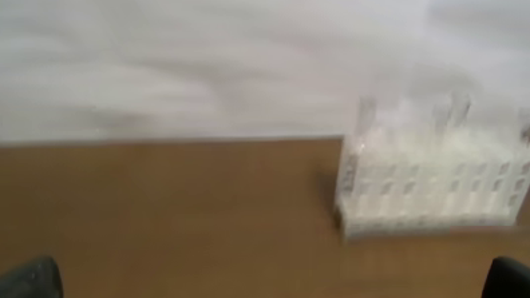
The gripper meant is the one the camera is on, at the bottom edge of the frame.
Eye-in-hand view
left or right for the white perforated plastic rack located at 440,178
Right, that's it.
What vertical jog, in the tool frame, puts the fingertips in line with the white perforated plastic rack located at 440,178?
It's 14.8 cm down in the gripper's frame.
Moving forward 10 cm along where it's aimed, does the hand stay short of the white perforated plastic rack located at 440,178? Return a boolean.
True
